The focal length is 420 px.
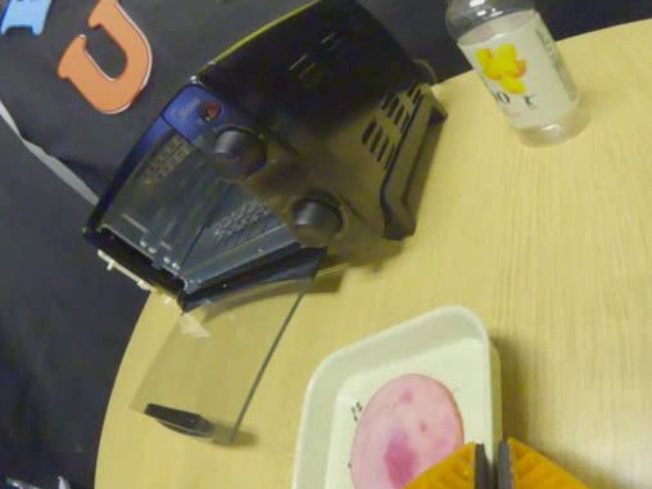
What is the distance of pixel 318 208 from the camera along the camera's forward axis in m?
0.286

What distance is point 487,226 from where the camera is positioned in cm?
26.4

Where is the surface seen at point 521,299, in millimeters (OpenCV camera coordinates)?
(106, 34, 205)

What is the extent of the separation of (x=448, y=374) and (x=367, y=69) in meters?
0.294

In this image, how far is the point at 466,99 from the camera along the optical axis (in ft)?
1.393

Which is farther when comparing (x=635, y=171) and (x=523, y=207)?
(x=523, y=207)

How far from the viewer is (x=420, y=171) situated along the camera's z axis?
1.242 feet

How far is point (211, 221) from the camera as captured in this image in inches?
21.08

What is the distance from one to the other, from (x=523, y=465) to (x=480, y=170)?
0.877 ft

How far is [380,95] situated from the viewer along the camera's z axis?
1.125 feet

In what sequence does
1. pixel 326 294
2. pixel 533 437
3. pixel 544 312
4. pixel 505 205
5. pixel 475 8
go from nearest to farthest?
pixel 533 437 < pixel 544 312 < pixel 475 8 < pixel 505 205 < pixel 326 294

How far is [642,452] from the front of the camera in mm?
107

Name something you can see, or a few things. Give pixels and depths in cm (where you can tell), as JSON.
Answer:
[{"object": "oven", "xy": [277, 163], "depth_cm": 26.6}, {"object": "small clear bottle", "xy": [516, 53]}, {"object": "white tray", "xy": [380, 380], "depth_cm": 22.3}]

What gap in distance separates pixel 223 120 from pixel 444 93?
0.340 metres

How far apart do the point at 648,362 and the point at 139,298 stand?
123.7cm

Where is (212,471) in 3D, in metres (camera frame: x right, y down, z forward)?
(-0.133, 0.232, 0.335)

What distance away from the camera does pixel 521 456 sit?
109 mm

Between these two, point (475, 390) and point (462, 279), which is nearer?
point (475, 390)
